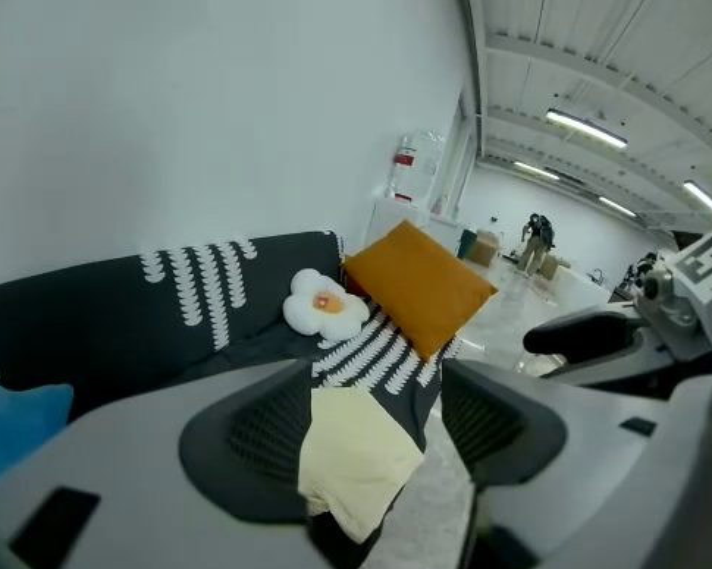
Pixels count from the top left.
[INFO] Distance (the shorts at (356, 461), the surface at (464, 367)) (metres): 0.461
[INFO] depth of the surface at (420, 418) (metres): 0.550
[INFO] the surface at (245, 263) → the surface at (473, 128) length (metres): 4.514
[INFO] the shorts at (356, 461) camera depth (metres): 0.401
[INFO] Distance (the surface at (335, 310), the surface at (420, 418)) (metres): 0.445
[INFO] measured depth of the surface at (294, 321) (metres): 0.720
